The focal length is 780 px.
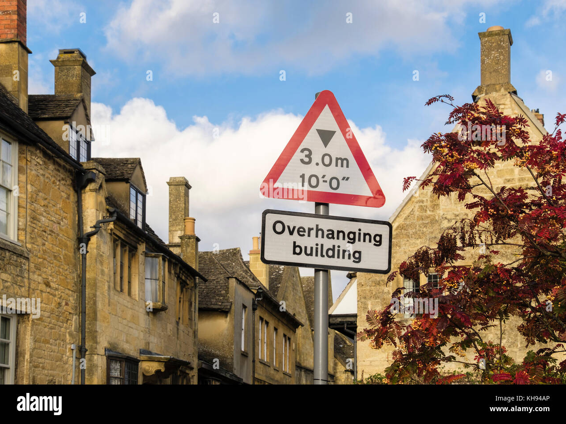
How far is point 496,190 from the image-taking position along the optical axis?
18.3 m

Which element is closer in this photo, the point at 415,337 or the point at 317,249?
the point at 317,249

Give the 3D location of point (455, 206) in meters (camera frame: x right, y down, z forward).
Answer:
(4.31, -0.13, 19.53)

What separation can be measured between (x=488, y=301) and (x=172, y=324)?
16720 mm

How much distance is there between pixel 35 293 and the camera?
1527cm

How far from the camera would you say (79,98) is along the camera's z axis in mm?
19580

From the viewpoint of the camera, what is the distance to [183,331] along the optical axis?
85.0 feet

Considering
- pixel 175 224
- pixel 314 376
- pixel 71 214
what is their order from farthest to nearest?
pixel 175 224 → pixel 71 214 → pixel 314 376

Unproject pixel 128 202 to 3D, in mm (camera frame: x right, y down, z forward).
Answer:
(-4359, -269, 22032)

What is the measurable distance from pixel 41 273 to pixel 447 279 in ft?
30.4

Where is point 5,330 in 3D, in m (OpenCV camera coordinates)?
(-5.09, 2.17, 14.35)

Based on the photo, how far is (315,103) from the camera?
4.66m

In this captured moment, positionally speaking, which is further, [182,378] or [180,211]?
[180,211]

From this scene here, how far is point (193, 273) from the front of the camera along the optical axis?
27532mm

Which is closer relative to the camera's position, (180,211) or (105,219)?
(105,219)

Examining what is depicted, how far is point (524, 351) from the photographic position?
59.7ft

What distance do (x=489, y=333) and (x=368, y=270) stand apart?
1512 centimetres

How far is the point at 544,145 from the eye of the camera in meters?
9.28

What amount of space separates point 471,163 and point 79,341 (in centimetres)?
1134

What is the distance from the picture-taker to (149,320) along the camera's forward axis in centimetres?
2230

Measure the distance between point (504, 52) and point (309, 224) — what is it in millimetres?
16585

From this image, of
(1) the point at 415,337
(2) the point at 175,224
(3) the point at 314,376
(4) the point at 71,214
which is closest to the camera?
(3) the point at 314,376

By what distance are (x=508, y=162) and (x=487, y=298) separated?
10.7 m
